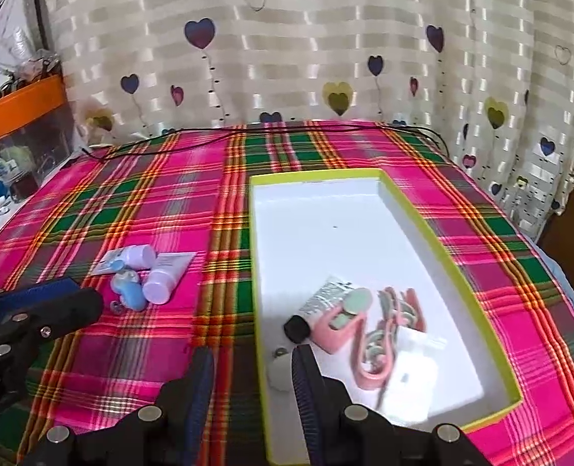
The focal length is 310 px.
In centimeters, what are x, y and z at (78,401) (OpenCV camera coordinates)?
(-14.7, 11.6, 15.9)

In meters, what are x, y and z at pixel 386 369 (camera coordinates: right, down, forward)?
(0.061, 0.079, 0.166)

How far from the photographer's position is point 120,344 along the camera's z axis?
203 millimetres

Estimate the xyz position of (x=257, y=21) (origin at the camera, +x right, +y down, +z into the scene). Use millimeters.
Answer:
(-43, -410, 496)

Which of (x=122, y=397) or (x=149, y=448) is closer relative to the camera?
(x=149, y=448)

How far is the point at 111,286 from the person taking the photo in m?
0.24

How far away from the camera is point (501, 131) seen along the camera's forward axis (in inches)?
23.94

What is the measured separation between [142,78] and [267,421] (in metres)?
0.68

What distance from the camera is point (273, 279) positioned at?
0.826ft

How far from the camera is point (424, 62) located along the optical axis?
1.898 ft

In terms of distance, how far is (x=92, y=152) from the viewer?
0.59 metres

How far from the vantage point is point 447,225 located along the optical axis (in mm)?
315

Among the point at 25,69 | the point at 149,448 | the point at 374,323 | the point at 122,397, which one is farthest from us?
the point at 25,69

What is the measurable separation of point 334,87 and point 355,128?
106 millimetres

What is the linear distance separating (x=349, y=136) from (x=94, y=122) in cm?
53.4

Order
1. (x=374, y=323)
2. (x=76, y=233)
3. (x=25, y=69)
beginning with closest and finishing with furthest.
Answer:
(x=374, y=323)
(x=76, y=233)
(x=25, y=69)

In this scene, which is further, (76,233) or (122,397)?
(76,233)

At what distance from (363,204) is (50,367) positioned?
346 mm

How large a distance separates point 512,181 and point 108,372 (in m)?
0.96

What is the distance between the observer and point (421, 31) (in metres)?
0.54

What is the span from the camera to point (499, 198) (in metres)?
0.72

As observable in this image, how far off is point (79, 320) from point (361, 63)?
64.4cm

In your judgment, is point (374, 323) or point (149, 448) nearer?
point (149, 448)
